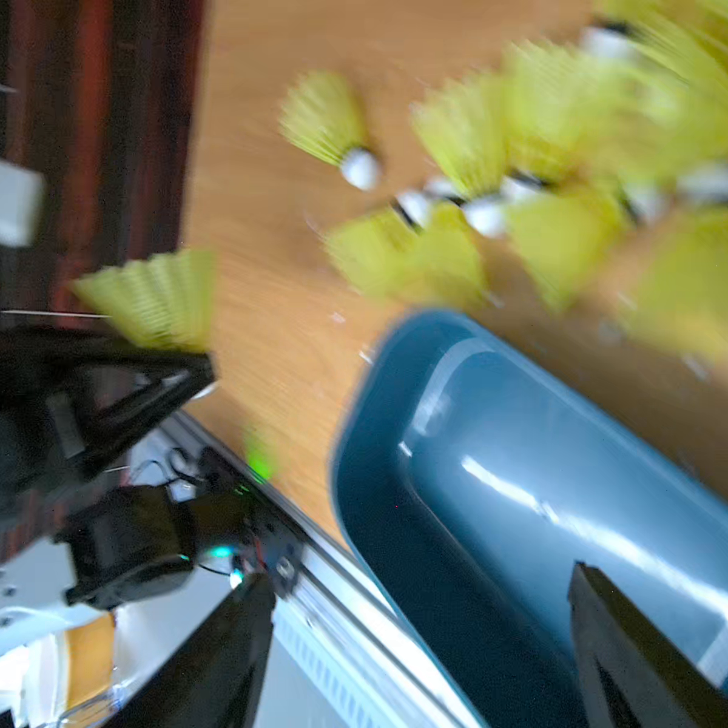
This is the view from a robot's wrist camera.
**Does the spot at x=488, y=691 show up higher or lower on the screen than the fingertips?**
lower

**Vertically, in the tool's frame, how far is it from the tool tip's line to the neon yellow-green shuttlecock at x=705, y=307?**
30 millimetres up

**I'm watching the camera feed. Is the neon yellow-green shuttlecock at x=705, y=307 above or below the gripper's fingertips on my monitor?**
above

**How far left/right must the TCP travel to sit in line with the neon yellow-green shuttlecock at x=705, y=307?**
125 millimetres to the right

